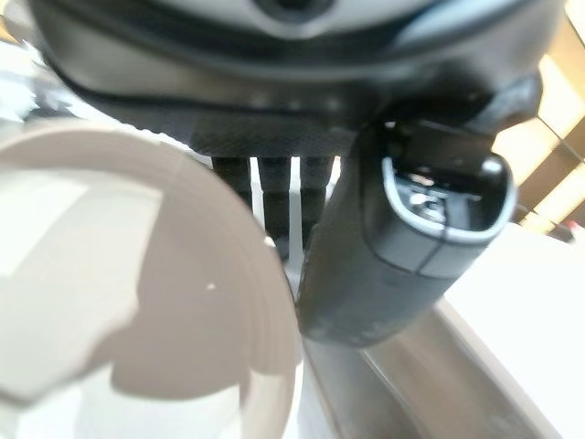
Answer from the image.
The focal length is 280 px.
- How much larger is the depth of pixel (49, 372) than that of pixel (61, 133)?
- ~2.1 cm.
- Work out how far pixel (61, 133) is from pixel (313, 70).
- ~14.4 cm.
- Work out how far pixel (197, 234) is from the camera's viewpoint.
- ~14.8 cm.
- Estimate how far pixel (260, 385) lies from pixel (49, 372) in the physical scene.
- ~11.6 cm.
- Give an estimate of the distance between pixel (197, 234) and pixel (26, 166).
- ~8.5 cm.
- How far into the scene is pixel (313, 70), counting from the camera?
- ~4.7 cm.
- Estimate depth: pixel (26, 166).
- ~13.4 cm.
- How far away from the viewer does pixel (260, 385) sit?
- ~14.8 cm.
